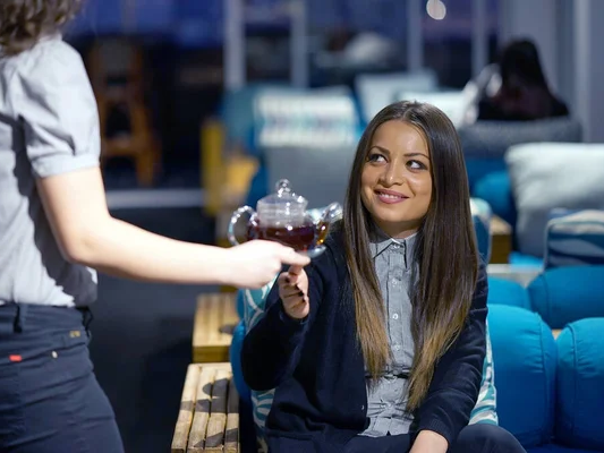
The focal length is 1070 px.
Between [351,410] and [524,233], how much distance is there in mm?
2811

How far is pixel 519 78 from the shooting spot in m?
6.72

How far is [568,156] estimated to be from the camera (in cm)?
481

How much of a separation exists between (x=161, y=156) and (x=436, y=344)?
9250 mm

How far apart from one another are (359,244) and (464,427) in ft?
1.42

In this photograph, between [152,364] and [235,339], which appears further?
[152,364]

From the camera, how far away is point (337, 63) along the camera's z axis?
10.7m

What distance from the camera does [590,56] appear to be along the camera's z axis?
653cm

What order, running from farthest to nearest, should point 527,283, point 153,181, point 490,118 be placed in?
point 153,181
point 490,118
point 527,283

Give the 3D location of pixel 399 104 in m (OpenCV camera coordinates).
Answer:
(0.21, -0.26, 2.32)

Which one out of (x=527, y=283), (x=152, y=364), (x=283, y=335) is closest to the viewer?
(x=283, y=335)

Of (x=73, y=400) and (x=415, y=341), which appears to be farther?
(x=415, y=341)

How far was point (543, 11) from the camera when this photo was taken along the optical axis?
30.7ft

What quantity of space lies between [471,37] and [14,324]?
962 cm

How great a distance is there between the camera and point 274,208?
5.44 ft

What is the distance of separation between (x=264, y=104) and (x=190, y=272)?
7.49m

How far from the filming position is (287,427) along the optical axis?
2.18 metres

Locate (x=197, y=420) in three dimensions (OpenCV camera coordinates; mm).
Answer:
(-225, 420, 2311)

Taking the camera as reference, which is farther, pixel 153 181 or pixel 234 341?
pixel 153 181

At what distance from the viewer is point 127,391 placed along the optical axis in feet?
14.5

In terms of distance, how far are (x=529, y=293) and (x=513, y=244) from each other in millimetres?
1941

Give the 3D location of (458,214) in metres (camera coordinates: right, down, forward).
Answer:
(0.33, -0.03, 2.27)

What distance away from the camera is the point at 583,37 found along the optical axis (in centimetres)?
680
